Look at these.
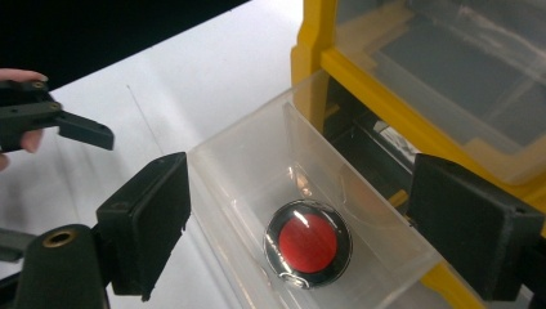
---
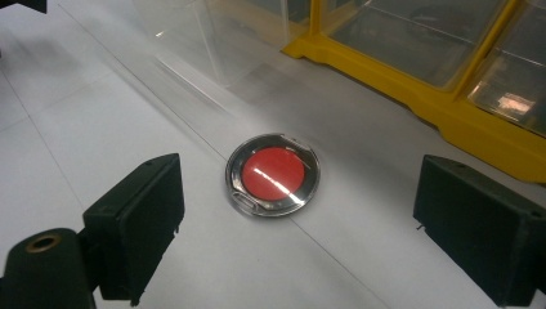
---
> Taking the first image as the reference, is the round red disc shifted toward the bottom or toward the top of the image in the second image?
toward the top
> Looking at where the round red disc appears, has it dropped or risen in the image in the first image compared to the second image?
dropped
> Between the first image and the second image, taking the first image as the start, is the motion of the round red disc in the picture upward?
yes
